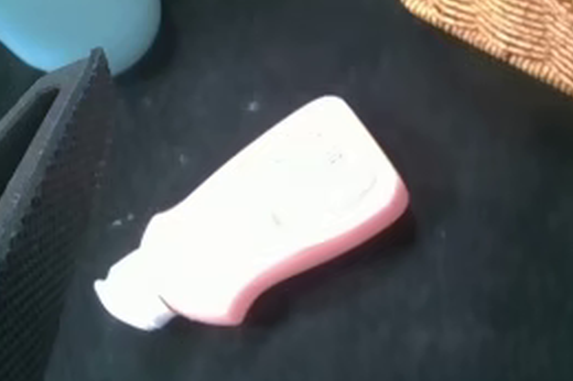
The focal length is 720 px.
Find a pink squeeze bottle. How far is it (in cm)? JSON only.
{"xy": [303, 199], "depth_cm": 25.2}
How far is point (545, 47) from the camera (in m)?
0.259
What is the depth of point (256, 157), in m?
0.265
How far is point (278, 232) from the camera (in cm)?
24.9
